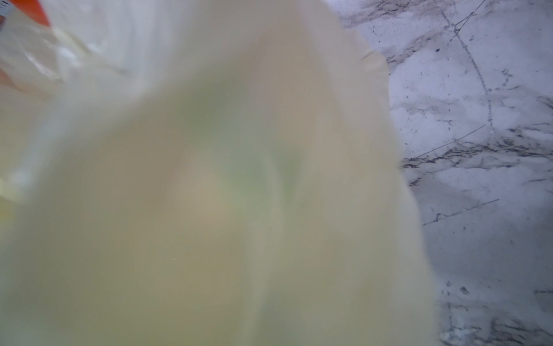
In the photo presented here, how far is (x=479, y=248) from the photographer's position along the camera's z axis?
142 millimetres

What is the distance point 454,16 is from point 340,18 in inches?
4.02

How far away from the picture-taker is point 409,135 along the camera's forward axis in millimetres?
170

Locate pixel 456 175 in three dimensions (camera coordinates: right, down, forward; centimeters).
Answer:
(15.0, 0.6, 15.5)

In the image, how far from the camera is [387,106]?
7.16 inches

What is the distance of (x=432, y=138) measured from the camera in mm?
165

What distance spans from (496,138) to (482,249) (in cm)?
8.1

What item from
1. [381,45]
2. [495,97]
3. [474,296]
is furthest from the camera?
[381,45]

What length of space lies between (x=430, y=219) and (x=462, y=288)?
0.047 metres

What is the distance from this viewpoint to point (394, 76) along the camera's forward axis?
0.603 ft

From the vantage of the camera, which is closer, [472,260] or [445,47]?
[472,260]

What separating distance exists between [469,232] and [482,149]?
6.2 centimetres

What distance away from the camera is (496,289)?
13.5 centimetres

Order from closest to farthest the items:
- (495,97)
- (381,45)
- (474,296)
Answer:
(474,296)
(495,97)
(381,45)

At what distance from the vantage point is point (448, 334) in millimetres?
138

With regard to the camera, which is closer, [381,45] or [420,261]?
[420,261]

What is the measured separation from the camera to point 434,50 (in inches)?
7.02

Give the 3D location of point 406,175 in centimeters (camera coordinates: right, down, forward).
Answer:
(11.7, 0.6, 16.5)

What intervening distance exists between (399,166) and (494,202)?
6.5 centimetres

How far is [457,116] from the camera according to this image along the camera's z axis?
163 millimetres

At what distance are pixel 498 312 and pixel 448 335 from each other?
0.117 feet

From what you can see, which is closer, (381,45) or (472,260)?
(472,260)

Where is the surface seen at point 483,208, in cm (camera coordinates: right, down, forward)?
(16.2, 2.9, 14.6)
